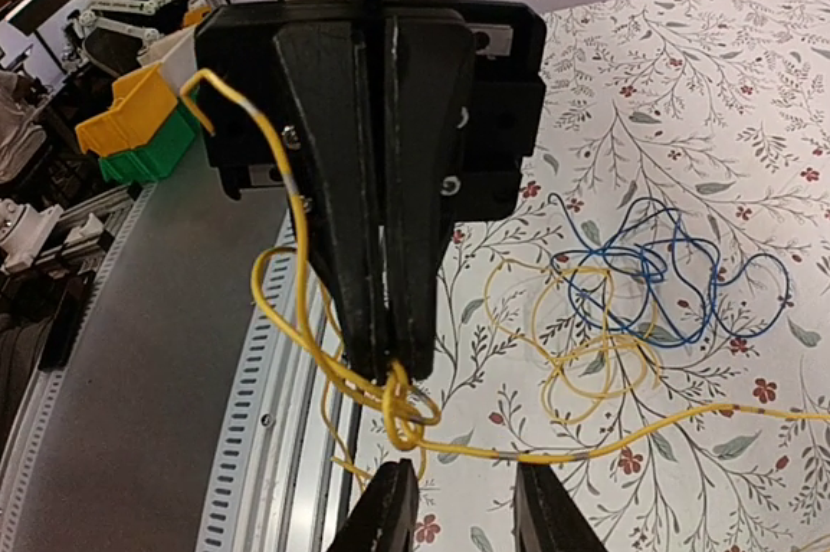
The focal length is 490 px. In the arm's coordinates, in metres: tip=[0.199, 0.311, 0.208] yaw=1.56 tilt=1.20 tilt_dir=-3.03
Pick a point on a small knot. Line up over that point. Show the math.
Small knot: at (403, 396)
Going straight down, the gripper lands at: (461, 479)
Offset right in the picture ≈ -0.001 m
Offset up in the picture ≈ 0.008 m
Picture right, in the arm's axes = (cos(yaw), sin(yaw)) = (cos(1.56), sin(1.56)) = (0.011, 1.000)
Picture up, in the arm's axes = (-sin(yaw), cos(yaw)) = (-1.000, 0.011)
Move = offset right × picture right + offset up × picture up = -0.001 × (0.011, 1.000) + 0.008 × (-1.000, 0.011) = (-0.008, -0.001) m
Target = tip + move = (0.199, 0.311) + (-0.008, -0.001) = (0.191, 0.310) m
Distance to move = √((-0.008)² + (-0.001)²) = 0.008 m
Lined up already (within 0.02 m)? 0.008 < 0.02, so yes
